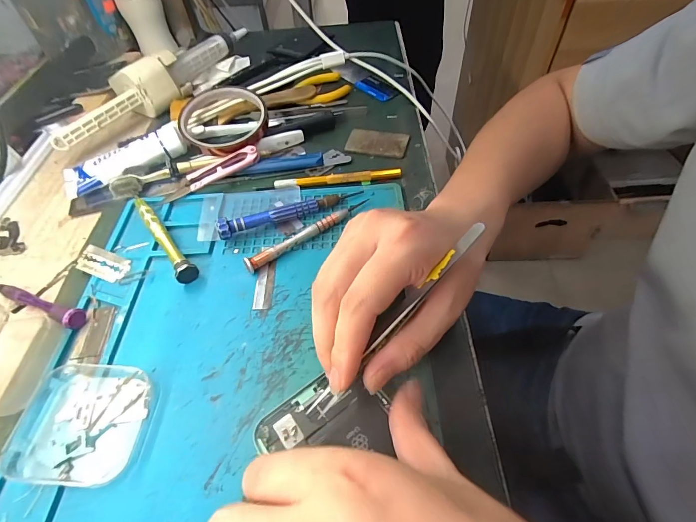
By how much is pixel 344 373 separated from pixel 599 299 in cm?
115.5

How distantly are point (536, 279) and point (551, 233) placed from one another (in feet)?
0.539

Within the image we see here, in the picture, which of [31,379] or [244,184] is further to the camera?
[244,184]

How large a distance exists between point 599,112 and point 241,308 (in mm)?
321

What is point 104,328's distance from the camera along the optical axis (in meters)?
0.260

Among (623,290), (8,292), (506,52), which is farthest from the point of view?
(623,290)

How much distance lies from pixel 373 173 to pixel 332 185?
38 millimetres

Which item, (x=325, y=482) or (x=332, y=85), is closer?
(x=325, y=482)

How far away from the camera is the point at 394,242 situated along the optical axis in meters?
0.183

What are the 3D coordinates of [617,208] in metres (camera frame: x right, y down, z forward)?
(0.734, -0.142, 1.004)

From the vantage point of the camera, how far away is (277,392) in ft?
0.739

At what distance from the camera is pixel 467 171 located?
0.290m

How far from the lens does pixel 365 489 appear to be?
5.00 inches

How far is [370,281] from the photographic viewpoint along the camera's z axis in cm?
18.0

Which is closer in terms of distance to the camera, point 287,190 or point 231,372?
point 231,372

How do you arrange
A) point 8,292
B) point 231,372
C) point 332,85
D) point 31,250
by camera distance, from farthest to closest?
1. point 332,85
2. point 31,250
3. point 8,292
4. point 231,372

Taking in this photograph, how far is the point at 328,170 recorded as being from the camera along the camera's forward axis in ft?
1.145

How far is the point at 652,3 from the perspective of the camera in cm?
57.7

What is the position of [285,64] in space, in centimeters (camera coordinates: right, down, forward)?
(-8.0, -25.2, 47.3)

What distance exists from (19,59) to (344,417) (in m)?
0.603

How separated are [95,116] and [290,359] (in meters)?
0.336

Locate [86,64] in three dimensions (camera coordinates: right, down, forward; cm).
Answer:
(-32.9, -24.8, 46.4)

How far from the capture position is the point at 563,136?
1.081 ft
